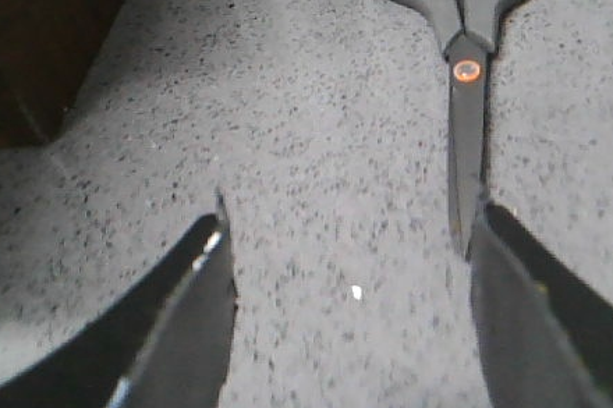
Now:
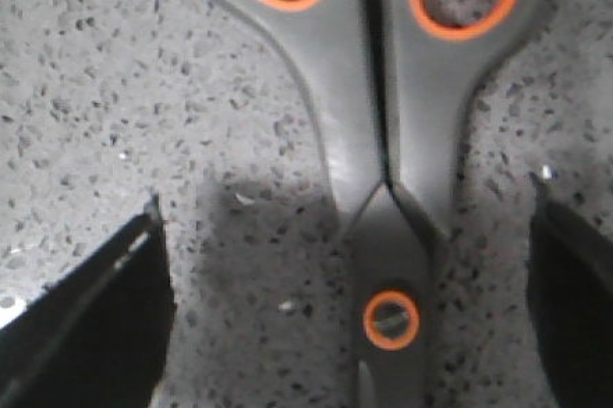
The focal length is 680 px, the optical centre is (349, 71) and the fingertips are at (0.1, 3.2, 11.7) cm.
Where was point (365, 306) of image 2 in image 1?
[454, 67]
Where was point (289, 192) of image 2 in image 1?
[419, 52]
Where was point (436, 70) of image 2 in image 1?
out of view
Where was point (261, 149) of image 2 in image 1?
[406, 41]
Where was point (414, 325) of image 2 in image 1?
[478, 71]
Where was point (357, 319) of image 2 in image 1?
[450, 73]
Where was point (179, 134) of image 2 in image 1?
[369, 39]
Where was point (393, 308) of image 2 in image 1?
[467, 66]
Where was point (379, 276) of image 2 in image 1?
[460, 57]
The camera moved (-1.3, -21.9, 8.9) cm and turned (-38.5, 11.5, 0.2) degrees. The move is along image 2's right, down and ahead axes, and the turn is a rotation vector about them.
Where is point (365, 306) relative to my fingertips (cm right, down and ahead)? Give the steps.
Match in image 1: (454, 67)
Lens distortion: small
Without the rotation = (454, 67) rotated by (38.5, -11.5, -0.2) degrees = (320, -475)
Disparity in y = -475 - 306 = -781 px
Pixels from centre = -475 - 71 = -546 px
Depth = (focal length * move down - pixels from centre * move ahead) / disparity = (680 * (-21.9) - (-546) * 8.9) / (-781) = (-14892 - (-4859.4)) / (-781) = -10032.6 / (-781) = 12.8 cm
Right of the camera = (x - centre x) * depth / focal length = (365 - 349) * 12.8 / 680 = 0.3 cm
Down from the camera = (y - centre y) * depth / focal length = (306 - 71) * 12.8 / 680 = 4.4 cm
Offset = (right, down, depth) - fingertips = (0.3, 4.4, 12.8) - (0.1, 3.2, 11.7) = (0.2, 1.2, 1.1) cm
Between the fingers? maybe
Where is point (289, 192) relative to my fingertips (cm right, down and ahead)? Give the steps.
Match in image 1: (419, 52)
Lens distortion: small
Without the rotation = (419, 52) rotated by (38.5, -11.5, -0.2) degrees = (275, -503)
Disparity in y = -503 - 192 = -695 px
Pixels from centre = -503 - 71 = -574 px
Depth = (focal length * move down - pixels from centre * move ahead) / disparity = (680 * (-21.9) - (-574) * 8.9) / (-695) = (-14892 - (-5108.6)) / (-695) = -9783.4 / (-695) = 14.1 cm
Right of the camera = (x - centre x) * depth / focal length = (289 - 349) * 14.1 / 680 = -1.2 cm
Down from the camera = (y - centre y) * depth / focal length = (192 - 71) * 14.1 / 680 = 2.5 cm
Offset = (right, down, depth) - fingertips = (-1.2, 2.5, 14.1) - (0.1, 3.2, 11.7) = (-1.3, -0.7, 2.4) cm
Between the fingers? no
